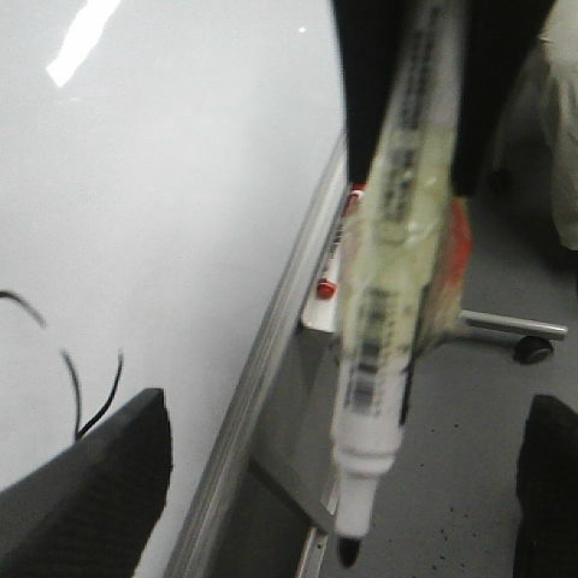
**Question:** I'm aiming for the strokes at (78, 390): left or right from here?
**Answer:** left

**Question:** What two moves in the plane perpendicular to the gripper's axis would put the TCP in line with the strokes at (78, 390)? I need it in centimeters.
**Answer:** left by 11.0, then down by 6.4

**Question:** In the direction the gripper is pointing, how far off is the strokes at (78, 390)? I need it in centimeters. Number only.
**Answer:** 11.9

